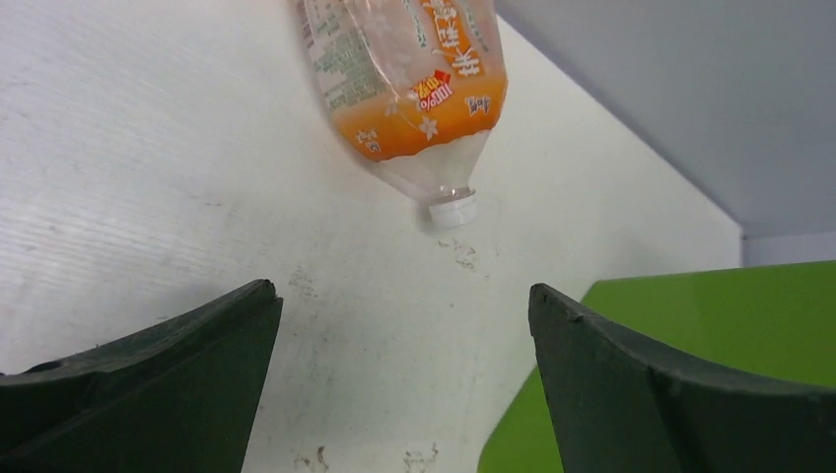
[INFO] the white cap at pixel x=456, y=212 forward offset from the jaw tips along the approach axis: 4.4 in.
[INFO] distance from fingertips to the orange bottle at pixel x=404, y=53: 5.1 in.
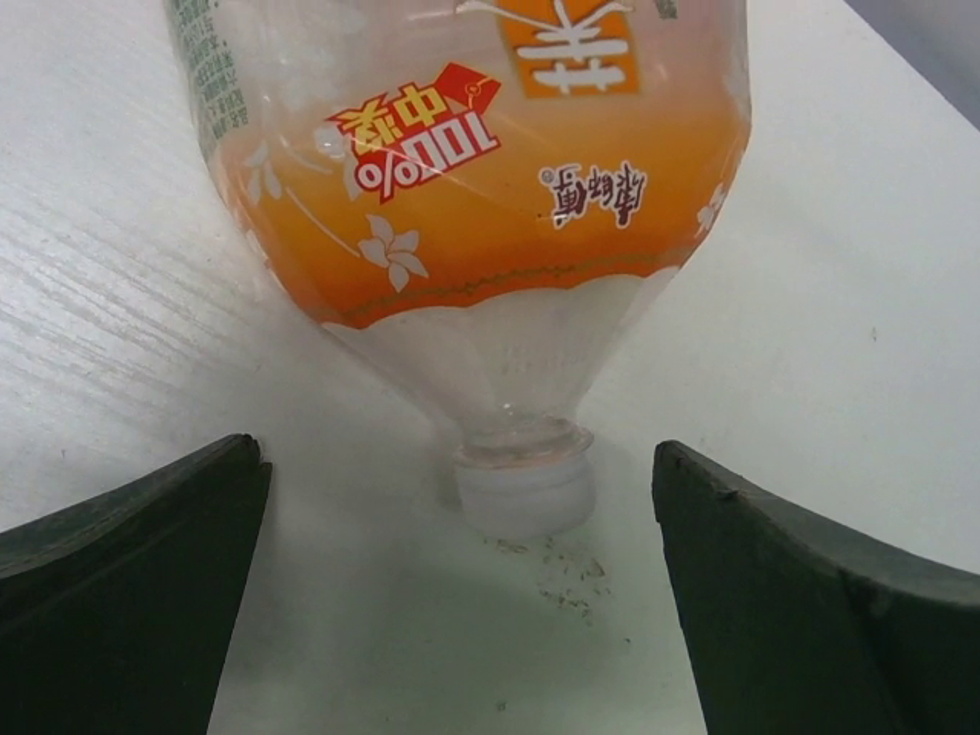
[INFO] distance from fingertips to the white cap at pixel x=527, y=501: 0.9 in.
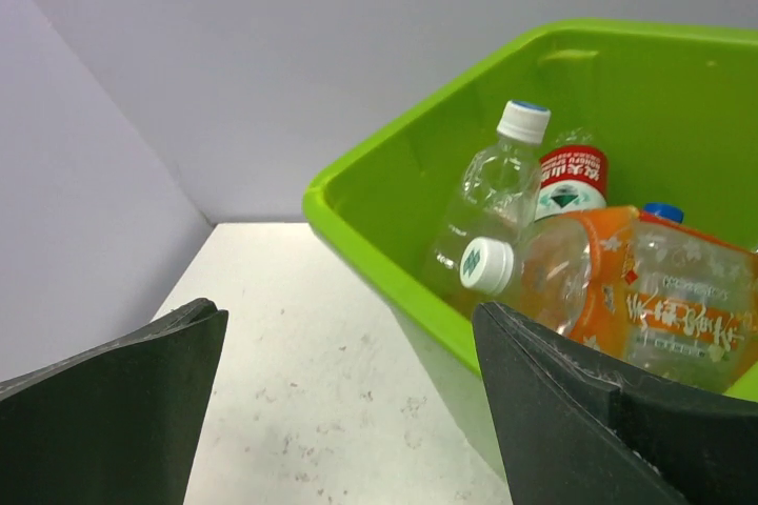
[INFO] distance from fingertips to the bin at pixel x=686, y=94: 13.7 in.
